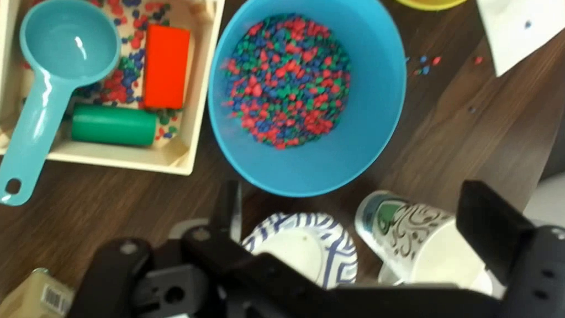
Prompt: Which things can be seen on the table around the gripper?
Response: There is a blue bowl of colourful pellets, a cream tray holding a red block and a green cylinder, a turquoise scoop, a patterned mug and a white dish with a blue-patterned rim.

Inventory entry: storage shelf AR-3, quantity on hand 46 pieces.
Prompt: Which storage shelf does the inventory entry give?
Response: Shelf AR-3

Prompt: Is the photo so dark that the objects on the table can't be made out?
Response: No, the light is good enough to make out the objects clearly.

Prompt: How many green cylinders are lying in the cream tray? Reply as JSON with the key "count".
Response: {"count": 1}

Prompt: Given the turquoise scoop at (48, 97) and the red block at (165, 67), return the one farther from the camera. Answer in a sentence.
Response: Measured from the camera, the farther of the turquoise scoop at (48, 97) and the red block at (165, 67) is the red block.

